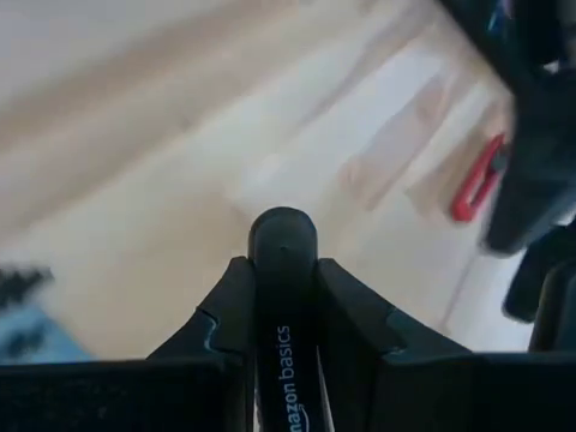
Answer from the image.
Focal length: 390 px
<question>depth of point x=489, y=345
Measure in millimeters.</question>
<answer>I'd say 338 mm.</answer>
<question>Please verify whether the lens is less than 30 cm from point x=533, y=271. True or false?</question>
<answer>True.</answer>
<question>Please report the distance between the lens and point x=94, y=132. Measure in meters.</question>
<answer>The camera is 0.229 m from point x=94, y=132.</answer>
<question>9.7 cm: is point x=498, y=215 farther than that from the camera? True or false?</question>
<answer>True.</answer>
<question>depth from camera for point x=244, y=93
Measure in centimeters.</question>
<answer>About 29.7 cm from the camera.</answer>
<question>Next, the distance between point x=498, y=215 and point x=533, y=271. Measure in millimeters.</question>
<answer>Around 48 mm, point to point.</answer>
